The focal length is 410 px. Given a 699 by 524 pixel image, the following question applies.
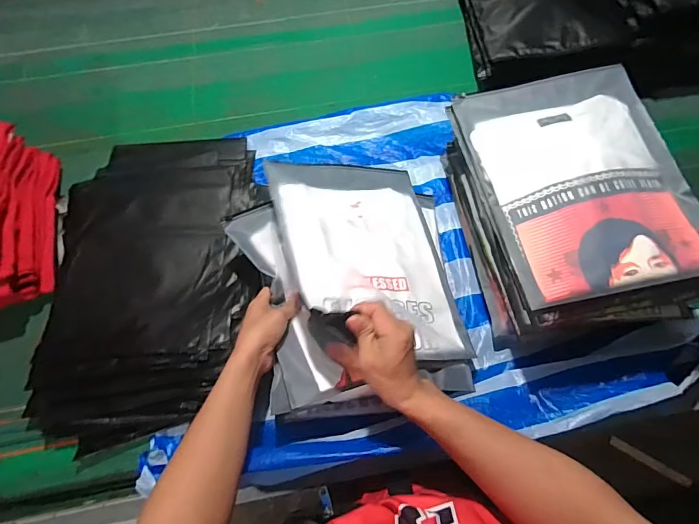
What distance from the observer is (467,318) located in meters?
0.64

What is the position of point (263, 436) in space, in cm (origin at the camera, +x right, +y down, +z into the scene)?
(-11.8, 24.4, 58.3)

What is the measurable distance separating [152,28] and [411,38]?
60.4 cm

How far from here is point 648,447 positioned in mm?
1341

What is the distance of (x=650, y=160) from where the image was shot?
51.7 cm

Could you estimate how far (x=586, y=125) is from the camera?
1.774ft

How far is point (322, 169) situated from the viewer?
26.10 inches

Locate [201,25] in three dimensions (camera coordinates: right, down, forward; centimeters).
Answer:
(-33.6, -54.0, 95.8)

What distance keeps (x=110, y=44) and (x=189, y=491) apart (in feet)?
3.24

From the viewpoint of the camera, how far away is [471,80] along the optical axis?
845 mm

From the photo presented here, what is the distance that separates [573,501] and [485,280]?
0.33 metres

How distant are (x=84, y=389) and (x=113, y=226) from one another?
26.9 centimetres

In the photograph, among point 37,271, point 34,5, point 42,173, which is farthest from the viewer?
point 34,5

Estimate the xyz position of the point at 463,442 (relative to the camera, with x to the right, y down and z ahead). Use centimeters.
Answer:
(12.2, 19.1, 42.8)

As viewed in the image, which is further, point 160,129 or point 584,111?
point 160,129

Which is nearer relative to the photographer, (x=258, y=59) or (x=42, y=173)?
(x=42, y=173)

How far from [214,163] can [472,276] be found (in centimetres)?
50.4

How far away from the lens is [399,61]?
0.87 meters

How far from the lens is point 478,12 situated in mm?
819

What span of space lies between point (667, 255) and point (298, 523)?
53.8 centimetres

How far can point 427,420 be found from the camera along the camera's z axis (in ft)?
1.45

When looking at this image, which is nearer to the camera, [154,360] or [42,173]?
[154,360]

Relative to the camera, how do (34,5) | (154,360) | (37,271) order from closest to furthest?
(154,360), (37,271), (34,5)
